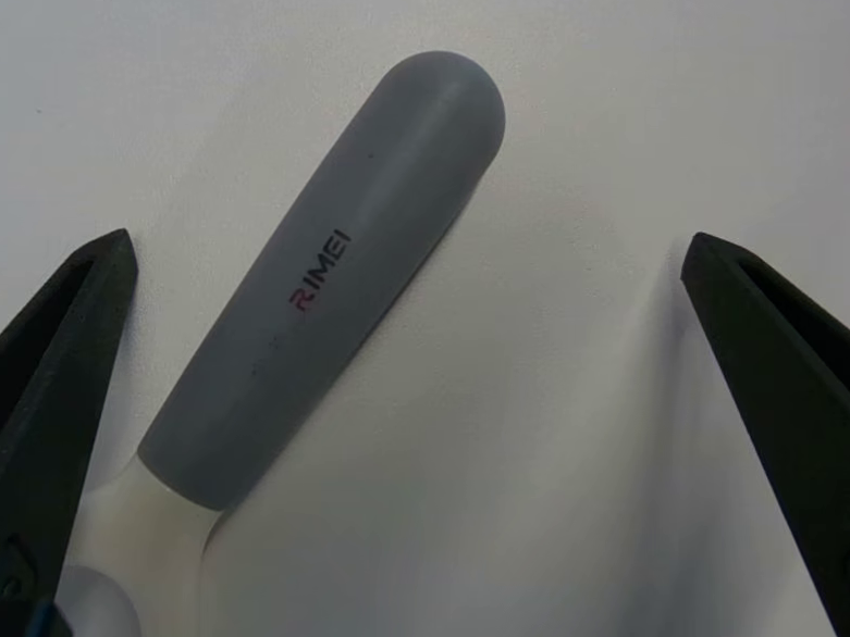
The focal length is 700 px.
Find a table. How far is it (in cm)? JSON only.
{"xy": [639, 51], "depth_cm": 14.7}
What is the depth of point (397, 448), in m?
0.132
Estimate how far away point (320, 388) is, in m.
0.122
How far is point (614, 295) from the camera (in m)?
0.139
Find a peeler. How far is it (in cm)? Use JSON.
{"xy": [323, 291], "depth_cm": 11.4}
